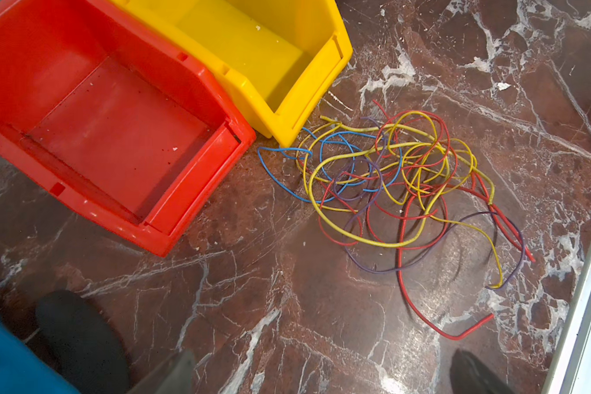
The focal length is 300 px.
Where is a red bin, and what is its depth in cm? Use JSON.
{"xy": [83, 96], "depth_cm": 27.3}
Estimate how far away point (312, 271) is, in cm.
26.1
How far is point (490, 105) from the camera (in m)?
0.330
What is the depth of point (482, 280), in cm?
27.7
